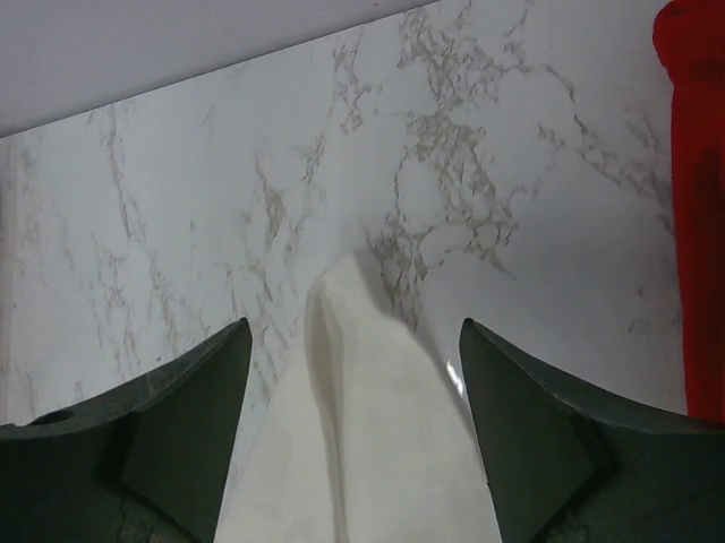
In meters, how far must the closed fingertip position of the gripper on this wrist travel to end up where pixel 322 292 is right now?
0.07

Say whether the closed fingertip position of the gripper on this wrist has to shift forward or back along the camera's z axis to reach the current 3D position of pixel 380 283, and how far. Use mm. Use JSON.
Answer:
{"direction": "forward", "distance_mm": 49}

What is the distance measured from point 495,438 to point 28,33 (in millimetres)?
294

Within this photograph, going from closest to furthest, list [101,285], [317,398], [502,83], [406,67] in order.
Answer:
[502,83], [406,67], [317,398], [101,285]

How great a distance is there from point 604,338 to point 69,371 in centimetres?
40.5

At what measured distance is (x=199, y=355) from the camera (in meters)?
0.11

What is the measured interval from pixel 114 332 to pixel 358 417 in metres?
0.22

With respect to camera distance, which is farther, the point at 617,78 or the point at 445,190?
the point at 445,190

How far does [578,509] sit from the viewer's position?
0.234 feet

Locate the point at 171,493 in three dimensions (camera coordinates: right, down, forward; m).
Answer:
(-0.038, 0.044, 0.087)

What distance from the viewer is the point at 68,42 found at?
238 mm

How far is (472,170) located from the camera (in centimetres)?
17.4

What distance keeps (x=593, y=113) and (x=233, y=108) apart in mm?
187

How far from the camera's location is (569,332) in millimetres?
155

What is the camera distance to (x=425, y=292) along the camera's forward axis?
0.609ft

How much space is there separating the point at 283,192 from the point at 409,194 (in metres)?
0.07

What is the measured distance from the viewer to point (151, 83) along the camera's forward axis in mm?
294

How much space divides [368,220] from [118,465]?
0.15m

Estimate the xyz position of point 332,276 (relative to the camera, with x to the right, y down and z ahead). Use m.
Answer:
(-0.013, 0.002, 0.213)

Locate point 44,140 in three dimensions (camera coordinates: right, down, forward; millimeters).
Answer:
(-286, -120, 397)

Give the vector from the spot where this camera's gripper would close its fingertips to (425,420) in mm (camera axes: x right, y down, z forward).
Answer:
(29, 42, 37)

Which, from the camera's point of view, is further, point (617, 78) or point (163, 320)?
point (163, 320)

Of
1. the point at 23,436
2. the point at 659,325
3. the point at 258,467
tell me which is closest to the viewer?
the point at 23,436

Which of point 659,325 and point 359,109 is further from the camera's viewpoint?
point 359,109

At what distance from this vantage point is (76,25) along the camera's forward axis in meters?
0.22

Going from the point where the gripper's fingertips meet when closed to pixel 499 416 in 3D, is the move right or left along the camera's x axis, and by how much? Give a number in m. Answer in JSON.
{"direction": "right", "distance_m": 0.037}

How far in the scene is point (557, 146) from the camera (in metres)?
0.16
